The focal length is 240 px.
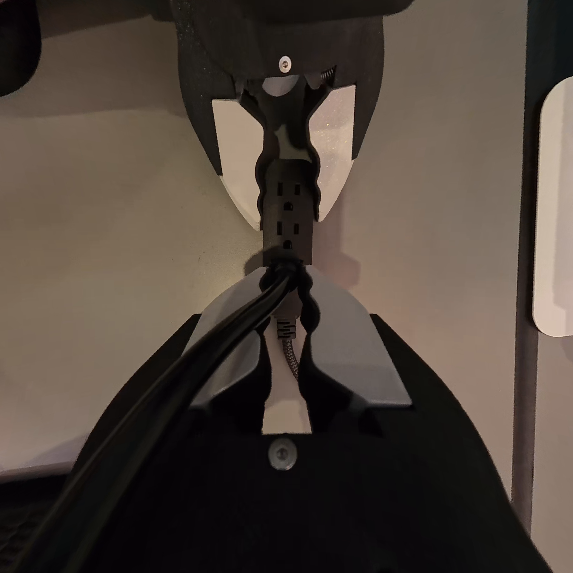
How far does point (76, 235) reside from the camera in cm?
19.6

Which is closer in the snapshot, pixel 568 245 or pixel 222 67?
pixel 222 67

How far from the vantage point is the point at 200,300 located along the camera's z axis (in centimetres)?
21.0

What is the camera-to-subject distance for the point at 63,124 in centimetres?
18.4

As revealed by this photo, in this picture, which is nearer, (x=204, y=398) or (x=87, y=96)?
(x=204, y=398)

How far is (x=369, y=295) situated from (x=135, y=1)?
28.9 centimetres

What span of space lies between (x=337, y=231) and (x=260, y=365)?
6.38 inches

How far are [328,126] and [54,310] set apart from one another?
0.255 m

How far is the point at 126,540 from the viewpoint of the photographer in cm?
4.0

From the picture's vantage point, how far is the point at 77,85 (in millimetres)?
181

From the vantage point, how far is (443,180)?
208 millimetres

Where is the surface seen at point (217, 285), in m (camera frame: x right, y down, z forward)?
(-0.060, -0.001, 0.209)

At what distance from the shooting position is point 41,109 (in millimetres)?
182

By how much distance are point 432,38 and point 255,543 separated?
0.310 meters

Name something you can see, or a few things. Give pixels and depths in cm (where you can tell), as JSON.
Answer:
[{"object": "black power cords", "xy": [186, 387]}, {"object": "grey bar", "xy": [524, 279], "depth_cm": 22.6}, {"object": "power strip", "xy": [286, 217], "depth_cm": 18.2}, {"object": "white rounded panel", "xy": [555, 201], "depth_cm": 21.3}]

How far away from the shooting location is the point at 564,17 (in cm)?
19.6

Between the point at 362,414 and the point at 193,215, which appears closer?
the point at 362,414

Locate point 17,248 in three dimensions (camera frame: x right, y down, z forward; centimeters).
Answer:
(-21.7, -3.1, 19.4)
